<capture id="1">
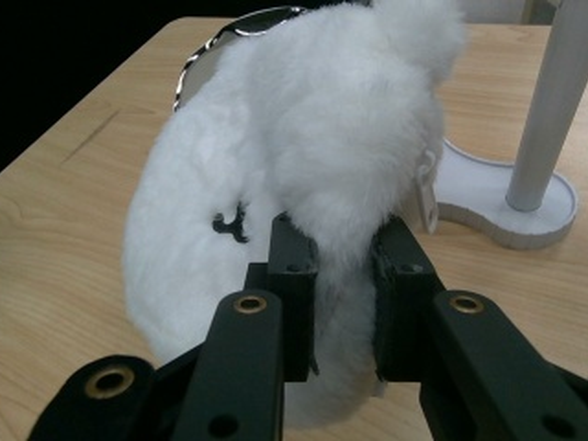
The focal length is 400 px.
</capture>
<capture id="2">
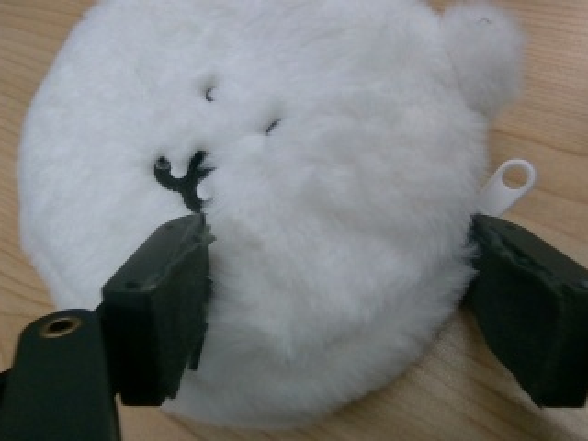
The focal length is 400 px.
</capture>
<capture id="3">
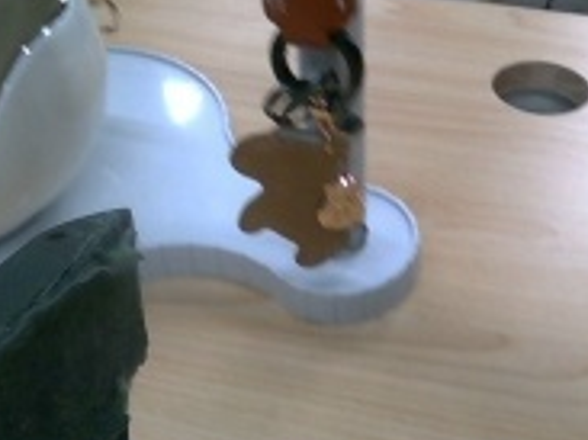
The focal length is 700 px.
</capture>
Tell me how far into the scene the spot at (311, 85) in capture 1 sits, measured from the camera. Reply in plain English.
Approximately 0.098 m.
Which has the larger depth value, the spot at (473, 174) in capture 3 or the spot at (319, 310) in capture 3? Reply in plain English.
The farther one is the spot at (473, 174) in capture 3.
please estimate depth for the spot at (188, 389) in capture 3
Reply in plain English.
Maybe 0.231 m.
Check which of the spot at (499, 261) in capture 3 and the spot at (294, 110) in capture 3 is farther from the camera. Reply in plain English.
It's the spot at (499, 261) in capture 3.
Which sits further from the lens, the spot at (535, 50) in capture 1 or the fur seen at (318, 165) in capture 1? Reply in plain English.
Looks like the spot at (535, 50) in capture 1.
